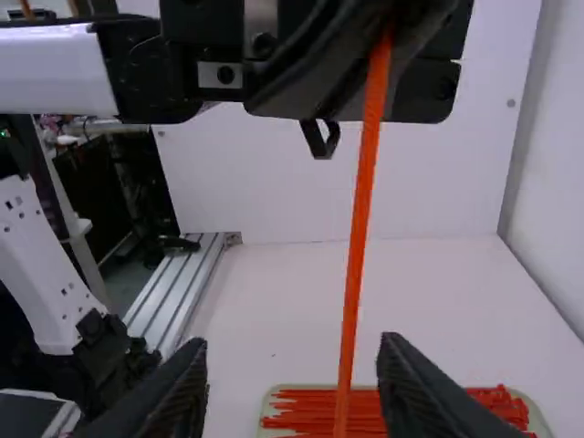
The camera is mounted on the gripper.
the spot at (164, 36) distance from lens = 12 cm.
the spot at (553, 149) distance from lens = 66 cm.
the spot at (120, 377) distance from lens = 47 cm.
